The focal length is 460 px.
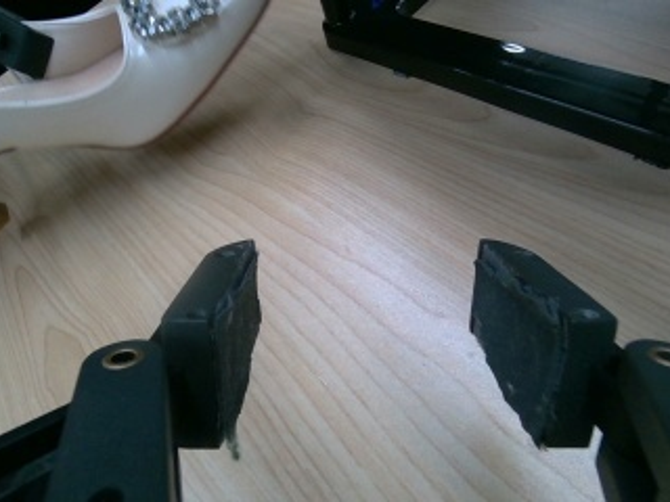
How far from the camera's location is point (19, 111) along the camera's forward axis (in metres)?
0.215

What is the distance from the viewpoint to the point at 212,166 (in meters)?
0.257

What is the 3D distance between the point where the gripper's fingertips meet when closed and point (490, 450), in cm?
7.7

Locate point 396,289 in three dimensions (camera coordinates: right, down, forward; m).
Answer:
(0.025, 0.015, 0.183)

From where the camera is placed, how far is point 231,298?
77 mm

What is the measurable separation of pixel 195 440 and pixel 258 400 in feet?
0.347

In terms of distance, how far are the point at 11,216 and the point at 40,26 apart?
0.404ft

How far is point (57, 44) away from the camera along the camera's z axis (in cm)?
24.5

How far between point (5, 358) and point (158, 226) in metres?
0.100

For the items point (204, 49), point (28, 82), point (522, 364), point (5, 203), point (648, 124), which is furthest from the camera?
point (5, 203)

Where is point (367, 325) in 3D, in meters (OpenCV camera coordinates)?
(0.013, 0.029, 0.178)

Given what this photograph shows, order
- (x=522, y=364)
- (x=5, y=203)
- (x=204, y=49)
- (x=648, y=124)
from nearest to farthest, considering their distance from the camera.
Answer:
(x=522, y=364) → (x=648, y=124) → (x=204, y=49) → (x=5, y=203)

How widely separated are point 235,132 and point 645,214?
0.208m

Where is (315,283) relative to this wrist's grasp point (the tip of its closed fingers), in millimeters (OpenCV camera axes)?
(-16, 7, 83)

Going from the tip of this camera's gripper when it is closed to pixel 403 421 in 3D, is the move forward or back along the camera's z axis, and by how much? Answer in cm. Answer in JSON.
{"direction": "forward", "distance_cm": 4.3}

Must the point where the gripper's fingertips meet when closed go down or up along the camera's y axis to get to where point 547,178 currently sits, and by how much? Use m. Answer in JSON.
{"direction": "up", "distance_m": 0.036}

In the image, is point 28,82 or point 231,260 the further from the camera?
point 28,82

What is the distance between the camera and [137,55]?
21.0 centimetres

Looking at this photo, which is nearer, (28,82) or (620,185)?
(620,185)

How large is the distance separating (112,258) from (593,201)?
231 millimetres

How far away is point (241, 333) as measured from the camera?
0.269 ft

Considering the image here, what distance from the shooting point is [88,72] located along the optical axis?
0.253 m

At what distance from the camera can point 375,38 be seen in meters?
0.255

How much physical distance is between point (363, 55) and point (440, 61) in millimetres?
54

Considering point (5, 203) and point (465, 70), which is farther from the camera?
point (5, 203)

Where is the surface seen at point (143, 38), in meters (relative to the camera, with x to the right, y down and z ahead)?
(-0.088, -0.098, 0.207)

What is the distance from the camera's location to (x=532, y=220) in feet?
0.592
